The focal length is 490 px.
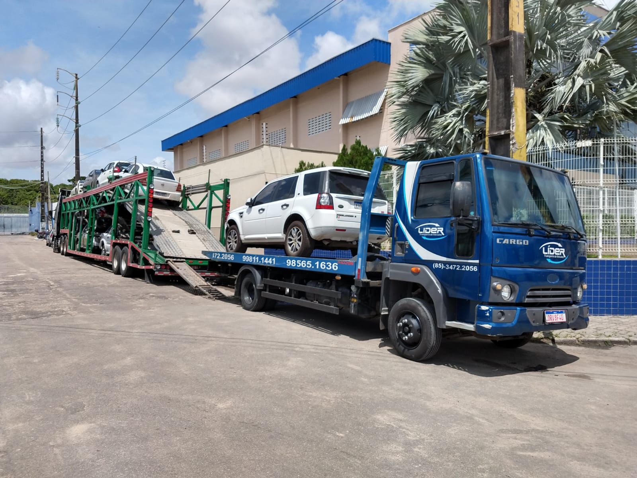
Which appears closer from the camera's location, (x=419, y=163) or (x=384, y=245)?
(x=419, y=163)

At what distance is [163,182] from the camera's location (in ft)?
53.2

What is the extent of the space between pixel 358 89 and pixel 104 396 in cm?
1984

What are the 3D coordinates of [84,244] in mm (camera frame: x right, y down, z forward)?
(-9529, 235, 19797)

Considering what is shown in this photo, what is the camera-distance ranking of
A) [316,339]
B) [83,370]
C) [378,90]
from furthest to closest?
[378,90], [316,339], [83,370]

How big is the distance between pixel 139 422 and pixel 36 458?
80 centimetres

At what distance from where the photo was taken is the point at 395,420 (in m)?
4.22

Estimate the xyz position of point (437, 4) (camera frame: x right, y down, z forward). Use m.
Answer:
(2.91, -5.70, 11.86)

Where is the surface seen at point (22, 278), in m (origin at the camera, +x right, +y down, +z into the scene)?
(-8.86, 1.17, 14.55)

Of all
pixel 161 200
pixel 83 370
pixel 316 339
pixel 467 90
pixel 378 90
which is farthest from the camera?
pixel 378 90

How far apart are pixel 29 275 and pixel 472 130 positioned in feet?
45.6

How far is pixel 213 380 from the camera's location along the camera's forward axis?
5246mm

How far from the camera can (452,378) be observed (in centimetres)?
557

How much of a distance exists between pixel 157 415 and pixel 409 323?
127 inches

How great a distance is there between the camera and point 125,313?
9.26 m

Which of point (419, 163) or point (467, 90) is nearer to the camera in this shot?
point (419, 163)

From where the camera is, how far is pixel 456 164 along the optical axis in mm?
5887

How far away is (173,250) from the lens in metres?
13.5

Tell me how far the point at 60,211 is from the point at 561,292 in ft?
79.5

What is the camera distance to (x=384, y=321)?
22.2 ft

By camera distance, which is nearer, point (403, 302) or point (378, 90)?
point (403, 302)

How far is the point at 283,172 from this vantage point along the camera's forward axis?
2022 centimetres

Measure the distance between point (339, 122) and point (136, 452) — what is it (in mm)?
20957
